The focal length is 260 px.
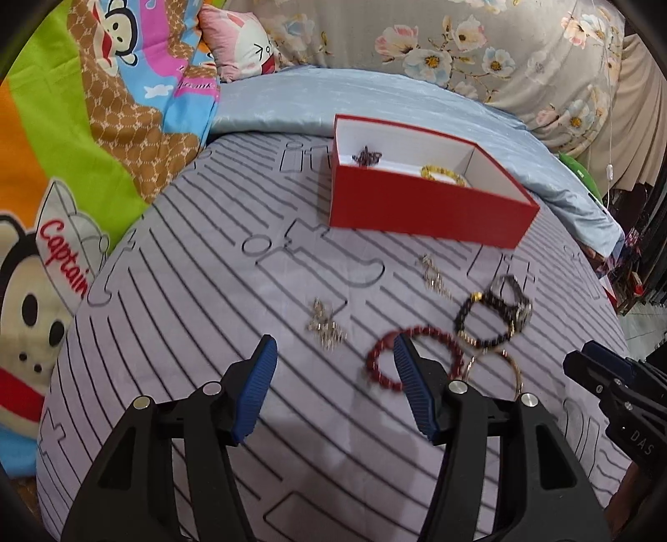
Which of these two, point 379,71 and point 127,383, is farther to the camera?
point 379,71

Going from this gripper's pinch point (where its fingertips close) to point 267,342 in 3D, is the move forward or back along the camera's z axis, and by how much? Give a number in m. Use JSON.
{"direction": "back", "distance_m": 0.023}

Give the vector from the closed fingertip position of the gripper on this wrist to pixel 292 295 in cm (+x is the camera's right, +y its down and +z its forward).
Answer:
(-3.0, -1.7, 5.5)

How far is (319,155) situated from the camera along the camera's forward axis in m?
0.349

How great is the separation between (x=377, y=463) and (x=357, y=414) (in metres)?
0.034

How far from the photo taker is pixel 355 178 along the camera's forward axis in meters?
0.199

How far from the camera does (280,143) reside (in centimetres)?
36.5

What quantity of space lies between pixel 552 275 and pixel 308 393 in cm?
31.4

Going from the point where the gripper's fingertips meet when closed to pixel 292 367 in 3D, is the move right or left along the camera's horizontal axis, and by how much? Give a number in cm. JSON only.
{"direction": "left", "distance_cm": 2.5}

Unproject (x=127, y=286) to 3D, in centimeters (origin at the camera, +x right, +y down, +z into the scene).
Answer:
(-17.6, 1.3, 16.7)

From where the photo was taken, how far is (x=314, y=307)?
0.596 feet

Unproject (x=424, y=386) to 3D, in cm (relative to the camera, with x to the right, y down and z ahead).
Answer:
(3.1, 4.0, 7.8)

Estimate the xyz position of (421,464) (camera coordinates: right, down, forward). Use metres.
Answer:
(0.052, 0.115, 0.114)

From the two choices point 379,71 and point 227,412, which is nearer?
point 227,412

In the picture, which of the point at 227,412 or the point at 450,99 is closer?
the point at 227,412

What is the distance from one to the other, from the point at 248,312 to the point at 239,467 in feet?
0.345

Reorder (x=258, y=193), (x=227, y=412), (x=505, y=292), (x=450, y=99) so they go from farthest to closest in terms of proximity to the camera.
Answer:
(x=450, y=99), (x=258, y=193), (x=505, y=292), (x=227, y=412)

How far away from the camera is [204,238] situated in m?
0.213

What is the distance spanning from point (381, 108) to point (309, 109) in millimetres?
178

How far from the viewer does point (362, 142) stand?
1.113ft

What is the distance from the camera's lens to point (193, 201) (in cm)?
24.6

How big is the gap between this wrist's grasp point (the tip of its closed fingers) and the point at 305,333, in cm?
4.2

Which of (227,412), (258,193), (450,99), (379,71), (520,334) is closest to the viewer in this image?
(227,412)

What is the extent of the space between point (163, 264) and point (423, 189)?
0.768 feet

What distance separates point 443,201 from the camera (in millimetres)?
212

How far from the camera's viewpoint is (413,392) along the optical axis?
3.41 inches

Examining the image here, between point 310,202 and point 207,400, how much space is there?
9.05 inches
